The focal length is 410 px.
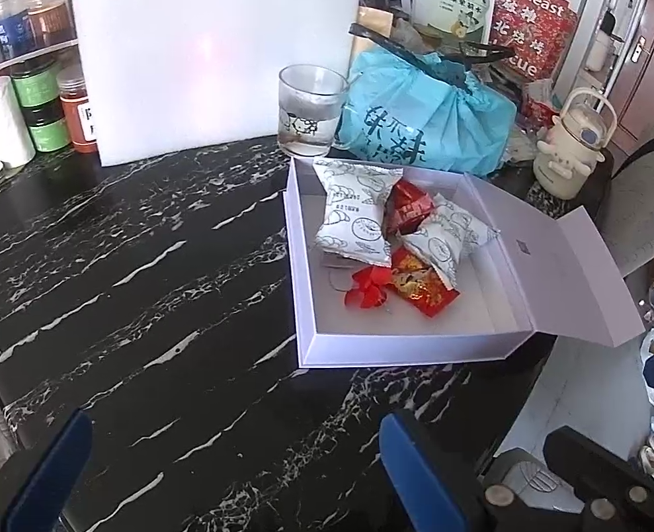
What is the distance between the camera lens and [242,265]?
0.404m

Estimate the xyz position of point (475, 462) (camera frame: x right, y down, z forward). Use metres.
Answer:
(0.144, 0.172, 0.324)

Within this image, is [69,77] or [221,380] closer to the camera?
[221,380]

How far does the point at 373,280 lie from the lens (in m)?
0.379

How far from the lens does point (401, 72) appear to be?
16.53 inches

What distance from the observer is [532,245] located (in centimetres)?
44.7

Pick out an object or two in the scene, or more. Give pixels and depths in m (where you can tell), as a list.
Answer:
- black marbled desk [132, 333]: 0.333 m
- clear glass mug [311, 111]
- white board [211, 61]: 0.422 m
- tied blue bag [423, 124]: 0.409 m
- cream kettle-shaped bottle [572, 144]: 0.481 m

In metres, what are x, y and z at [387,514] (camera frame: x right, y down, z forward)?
(0.059, 0.197, 0.285)

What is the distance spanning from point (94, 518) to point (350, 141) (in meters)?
0.469

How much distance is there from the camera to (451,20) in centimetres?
60.1

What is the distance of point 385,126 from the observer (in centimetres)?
42.4

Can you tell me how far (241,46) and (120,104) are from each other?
16.0 centimetres

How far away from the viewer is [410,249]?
399mm

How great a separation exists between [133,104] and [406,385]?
43.0cm

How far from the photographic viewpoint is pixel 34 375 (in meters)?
0.284

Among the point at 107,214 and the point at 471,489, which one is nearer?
the point at 471,489

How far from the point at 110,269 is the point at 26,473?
0.346 m

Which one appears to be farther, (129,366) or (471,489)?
(129,366)
